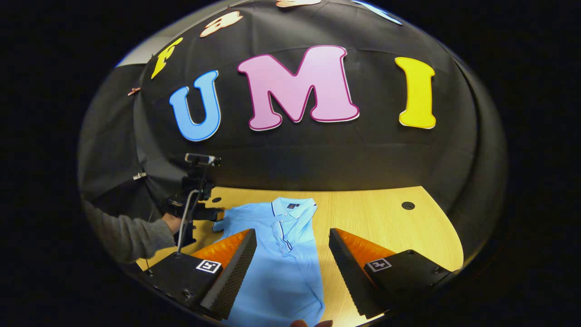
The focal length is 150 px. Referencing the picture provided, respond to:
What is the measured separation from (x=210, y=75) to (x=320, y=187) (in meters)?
0.68

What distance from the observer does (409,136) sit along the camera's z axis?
36.8 centimetres

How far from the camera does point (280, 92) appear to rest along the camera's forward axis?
394 millimetres

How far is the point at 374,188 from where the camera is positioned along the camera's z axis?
1.733 ft

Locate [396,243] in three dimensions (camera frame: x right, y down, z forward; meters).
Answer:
(0.259, 0.213, 0.239)

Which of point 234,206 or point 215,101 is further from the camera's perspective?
point 234,206

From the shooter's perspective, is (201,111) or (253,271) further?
(201,111)

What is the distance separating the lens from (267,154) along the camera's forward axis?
0.53 metres

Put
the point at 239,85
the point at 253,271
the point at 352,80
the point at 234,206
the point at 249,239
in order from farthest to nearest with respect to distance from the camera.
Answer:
the point at 234,206, the point at 239,85, the point at 352,80, the point at 253,271, the point at 249,239

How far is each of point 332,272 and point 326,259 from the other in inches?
1.78

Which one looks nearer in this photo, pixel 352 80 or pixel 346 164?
pixel 352 80

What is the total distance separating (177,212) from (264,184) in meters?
0.44

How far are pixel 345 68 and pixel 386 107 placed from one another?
0.19 m

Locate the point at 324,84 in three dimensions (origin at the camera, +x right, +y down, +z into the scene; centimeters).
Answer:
(9.9, -28.1, 35.8)

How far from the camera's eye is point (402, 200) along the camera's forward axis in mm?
392

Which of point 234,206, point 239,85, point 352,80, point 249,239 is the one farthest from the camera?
point 234,206

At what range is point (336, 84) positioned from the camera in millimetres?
350

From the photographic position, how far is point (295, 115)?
1.393 ft

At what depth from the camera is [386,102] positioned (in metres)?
0.34

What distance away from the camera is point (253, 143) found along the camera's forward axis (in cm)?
51.3

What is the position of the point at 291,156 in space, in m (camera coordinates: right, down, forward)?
(0.003, -0.044, 0.520)

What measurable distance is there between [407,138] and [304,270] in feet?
1.79

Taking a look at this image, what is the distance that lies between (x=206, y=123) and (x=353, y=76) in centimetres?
55.5
